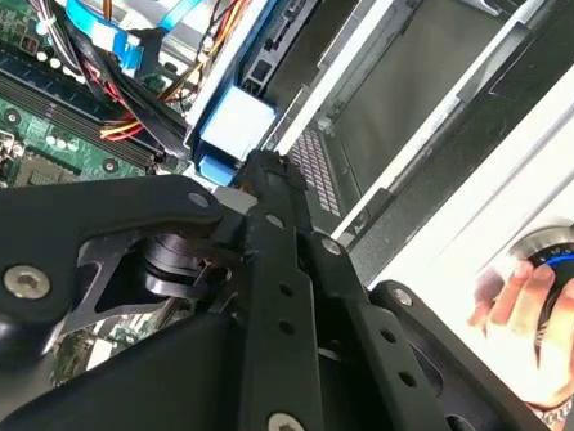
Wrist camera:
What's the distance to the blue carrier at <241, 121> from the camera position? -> 20.6 centimetres.
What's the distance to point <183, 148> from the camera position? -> 28.1 centimetres.
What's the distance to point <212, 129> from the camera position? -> 20.8 centimetres.
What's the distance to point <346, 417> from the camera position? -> 8.1 centimetres.
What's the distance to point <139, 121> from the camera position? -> 28.5 centimetres.
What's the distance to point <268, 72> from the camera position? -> 20.1 centimetres.
